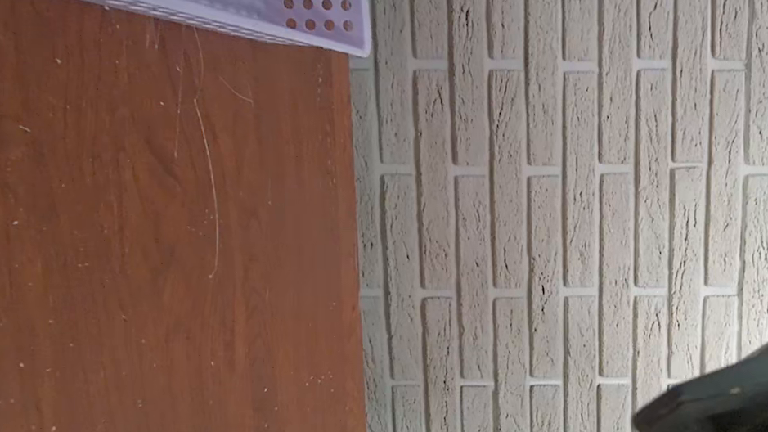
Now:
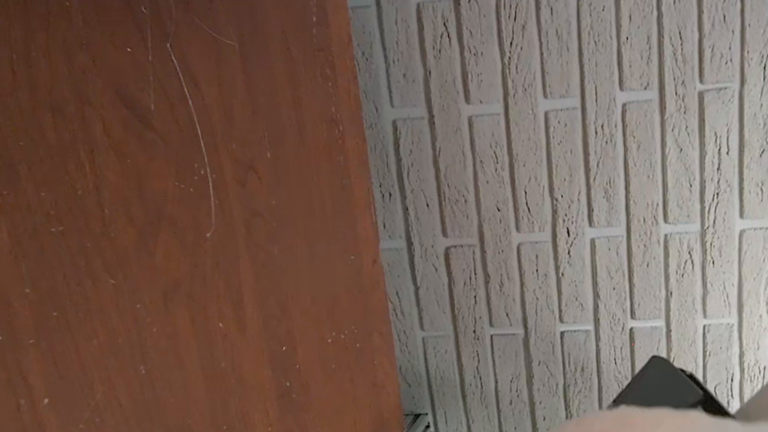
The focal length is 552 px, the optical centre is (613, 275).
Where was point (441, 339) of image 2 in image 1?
[410, 389]
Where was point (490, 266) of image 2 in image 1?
[464, 319]
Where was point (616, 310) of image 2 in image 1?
[585, 367]
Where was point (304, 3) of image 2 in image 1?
[313, 66]
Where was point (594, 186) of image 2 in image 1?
[569, 248]
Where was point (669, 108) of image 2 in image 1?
[643, 181]
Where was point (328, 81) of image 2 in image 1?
[327, 137]
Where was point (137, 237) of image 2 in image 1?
[149, 276]
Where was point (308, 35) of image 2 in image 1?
[313, 94]
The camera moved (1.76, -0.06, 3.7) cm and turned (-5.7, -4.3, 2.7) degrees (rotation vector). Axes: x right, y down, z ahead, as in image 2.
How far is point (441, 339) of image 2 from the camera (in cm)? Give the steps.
Match in image 1: (410, 389)
Lens distortion: small
Corrected for the turn = (410, 389) rotated by (5.7, 4.3, -2.7) degrees = (463, 339)
Parallax in x = 463 - 441 = 22 px
Pixels from centre = 463 - 613 = -150 px
Depth = (focal length · move right - pixels from centre · move ahead) / parallax = (552 · 1.76 - (-150) · 3.7) / 22 = (971.52 - (-555)) / 22 = 1526.52 / 22 = 69.4 cm
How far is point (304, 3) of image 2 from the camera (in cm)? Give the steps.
Match in image 1: (313, 66)
Lens distortion: small, but non-square pixels can throw off triangulation
Depth ≈ 49.1 cm
